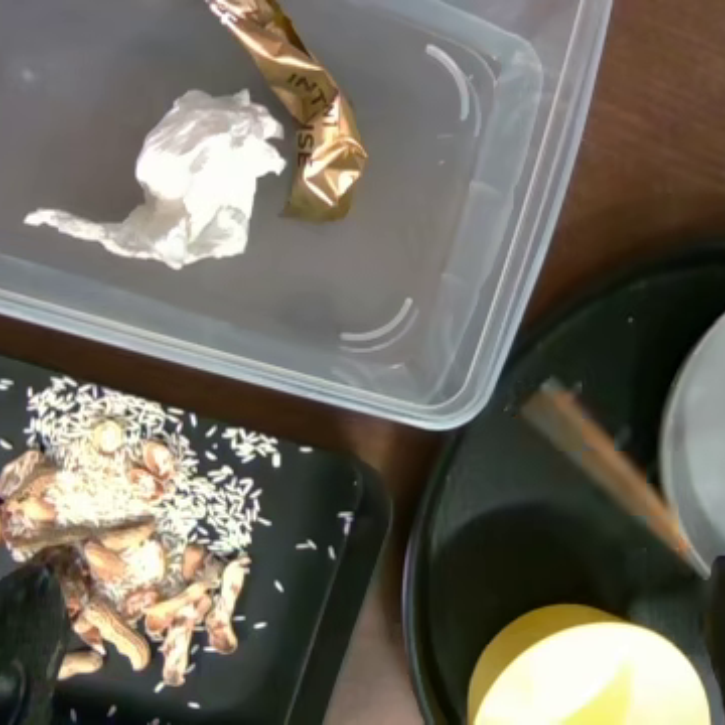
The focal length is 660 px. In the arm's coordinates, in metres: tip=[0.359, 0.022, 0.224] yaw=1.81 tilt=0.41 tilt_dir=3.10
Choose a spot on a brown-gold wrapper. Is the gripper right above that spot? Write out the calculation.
Brown-gold wrapper: pixel (333, 152)
Spot straight below the gripper: (331, 402)
Error right in the image ≈ -0.001 m
Error up in the image ≈ 0.114 m
Image right, in the arm's axes = (cos(yaw), sin(yaw)) = (cos(1.81), sin(1.81)) = (-0.237, 0.972)
Image up, in the arm's axes = (-sin(yaw), cos(yaw)) = (-0.972, -0.237)
Move = error right × image right + error up × image up = -0.001 × (-0.237, 0.972) + 0.114 × (-0.972, -0.237) = (-0.111, -0.028) m
Target = tip + move = (0.359, 0.022) + (-0.111, -0.028) = (0.248, -0.006) m
Length of the move = √((-0.111)² + (-0.028)²) = 0.114 m
Lined up (within 0.02 m)? 0.114 ≥ 0.02, so no
